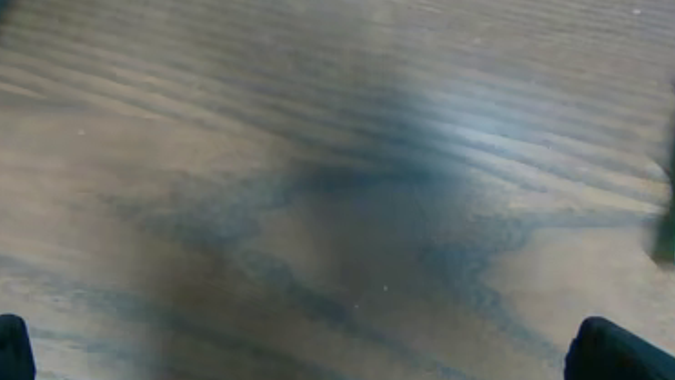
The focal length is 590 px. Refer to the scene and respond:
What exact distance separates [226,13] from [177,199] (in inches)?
3.41

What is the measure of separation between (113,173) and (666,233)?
21.8 centimetres

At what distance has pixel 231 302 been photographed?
0.22 meters

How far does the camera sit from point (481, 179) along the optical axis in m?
0.24

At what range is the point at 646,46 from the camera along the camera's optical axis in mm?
269

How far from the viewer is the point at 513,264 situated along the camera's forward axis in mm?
231

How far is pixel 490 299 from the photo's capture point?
0.23 meters

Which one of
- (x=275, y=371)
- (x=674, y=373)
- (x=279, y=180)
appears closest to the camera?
(x=674, y=373)

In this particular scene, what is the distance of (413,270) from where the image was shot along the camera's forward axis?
8.91 inches

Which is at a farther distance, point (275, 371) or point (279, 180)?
point (279, 180)

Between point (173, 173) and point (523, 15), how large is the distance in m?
0.17

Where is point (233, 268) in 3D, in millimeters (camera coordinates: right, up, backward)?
(-39, -29, -219)

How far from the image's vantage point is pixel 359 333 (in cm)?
21.7

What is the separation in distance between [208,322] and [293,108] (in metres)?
0.09

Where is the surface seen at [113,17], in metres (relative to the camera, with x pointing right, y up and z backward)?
(-0.098, 0.075, -0.247)

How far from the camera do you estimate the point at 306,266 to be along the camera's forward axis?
8.76 inches

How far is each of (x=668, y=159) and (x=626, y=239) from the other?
4.2 cm

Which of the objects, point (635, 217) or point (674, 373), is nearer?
point (674, 373)

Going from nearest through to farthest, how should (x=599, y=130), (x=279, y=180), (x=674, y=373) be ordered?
(x=674, y=373), (x=279, y=180), (x=599, y=130)

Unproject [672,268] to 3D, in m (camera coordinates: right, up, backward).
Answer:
(0.128, -0.029, -0.238)

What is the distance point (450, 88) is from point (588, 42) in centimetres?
7.0

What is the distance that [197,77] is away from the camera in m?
0.24

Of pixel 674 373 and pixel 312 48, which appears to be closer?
pixel 674 373
